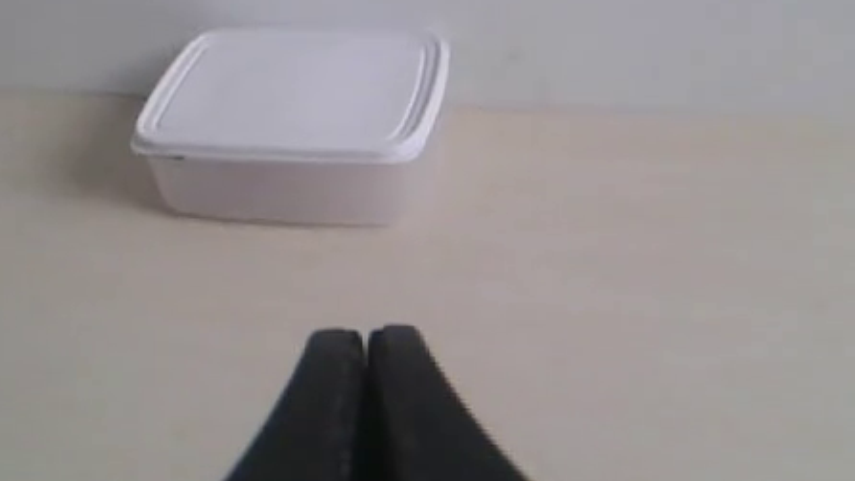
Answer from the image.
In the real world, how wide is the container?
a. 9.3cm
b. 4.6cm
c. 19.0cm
c.
